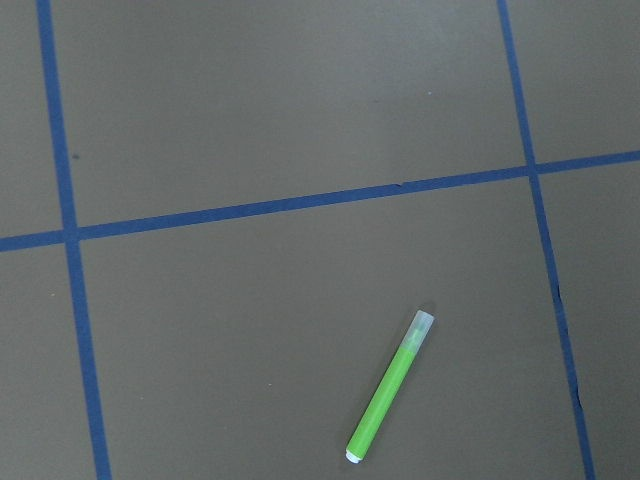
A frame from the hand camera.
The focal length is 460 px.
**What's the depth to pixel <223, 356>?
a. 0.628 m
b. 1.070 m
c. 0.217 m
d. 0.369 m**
d

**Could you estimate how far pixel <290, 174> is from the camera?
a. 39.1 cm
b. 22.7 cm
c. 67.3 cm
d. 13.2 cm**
a

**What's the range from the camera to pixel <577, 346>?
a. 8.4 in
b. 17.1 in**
b

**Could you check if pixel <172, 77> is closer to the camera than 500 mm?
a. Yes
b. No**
a

